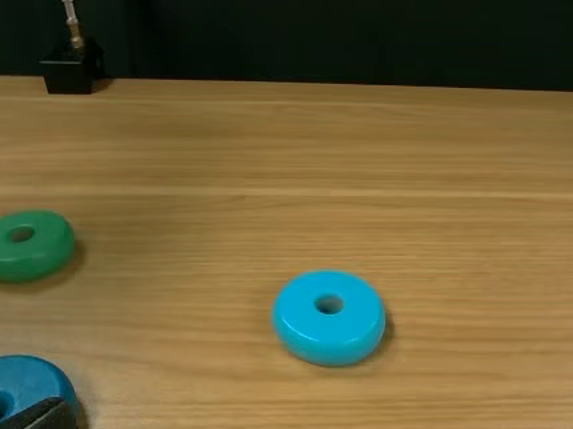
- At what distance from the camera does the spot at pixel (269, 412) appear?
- Depth: 25.3 cm.
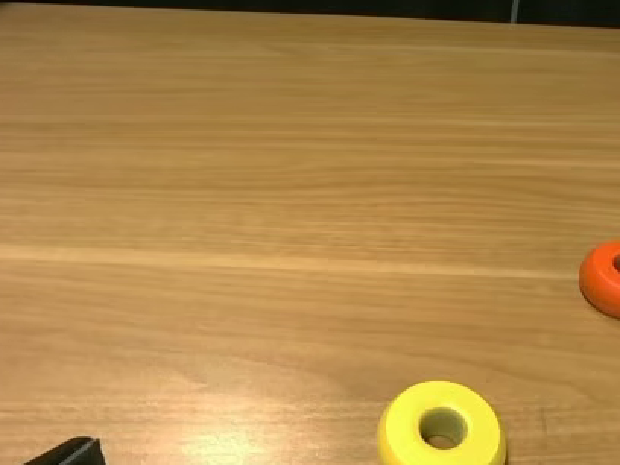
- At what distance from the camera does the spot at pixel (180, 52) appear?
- Depth: 52.9 cm.
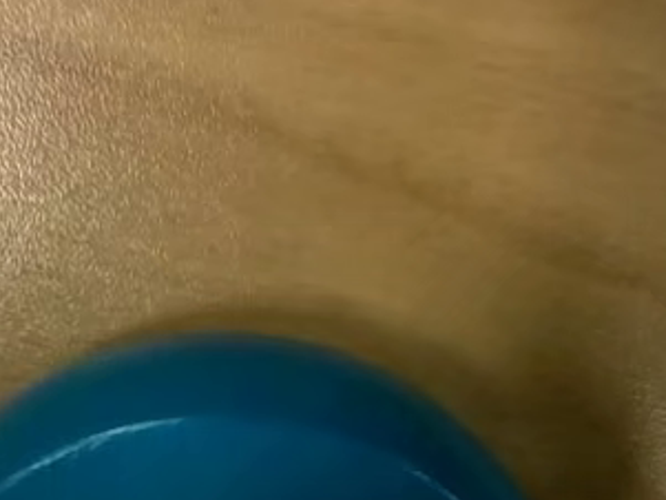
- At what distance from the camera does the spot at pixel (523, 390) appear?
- Depth: 9.2 cm.
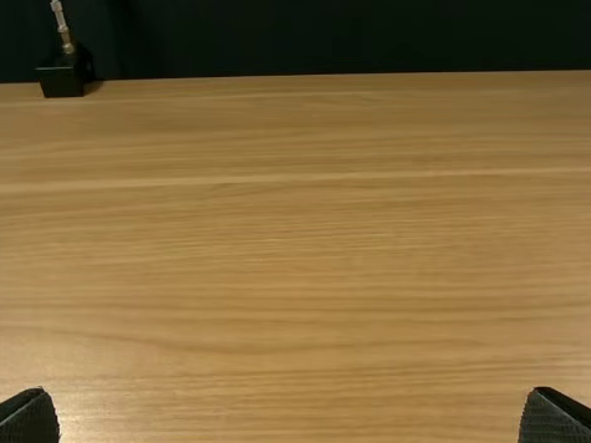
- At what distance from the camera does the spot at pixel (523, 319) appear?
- Depth: 29.1 cm.
